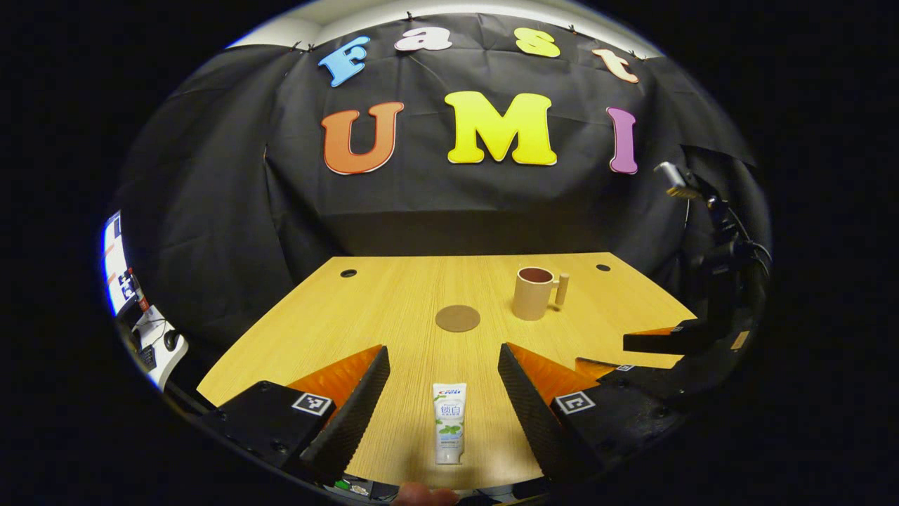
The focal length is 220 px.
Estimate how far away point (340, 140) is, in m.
0.592
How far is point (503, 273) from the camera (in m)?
0.602
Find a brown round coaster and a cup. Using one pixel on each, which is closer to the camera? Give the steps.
Brown round coaster: pixel (457, 318), depth: about 42.4 cm
Cup: pixel (535, 283), depth: about 37.3 cm
Depths: 37.3 < 42.4
Closer: cup
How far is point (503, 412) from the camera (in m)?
0.225
